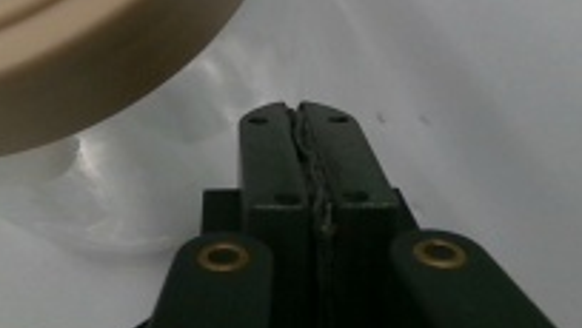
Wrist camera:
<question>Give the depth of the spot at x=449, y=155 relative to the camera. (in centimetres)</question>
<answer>15 cm.</answer>
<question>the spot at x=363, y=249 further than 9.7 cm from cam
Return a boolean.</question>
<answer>False</answer>
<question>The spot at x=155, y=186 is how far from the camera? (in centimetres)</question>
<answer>14 cm.</answer>
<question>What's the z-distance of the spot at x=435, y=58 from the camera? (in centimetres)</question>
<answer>15 cm.</answer>
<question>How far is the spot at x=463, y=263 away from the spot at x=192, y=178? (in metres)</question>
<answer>0.08 m.</answer>
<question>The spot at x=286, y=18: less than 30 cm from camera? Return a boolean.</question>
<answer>True</answer>
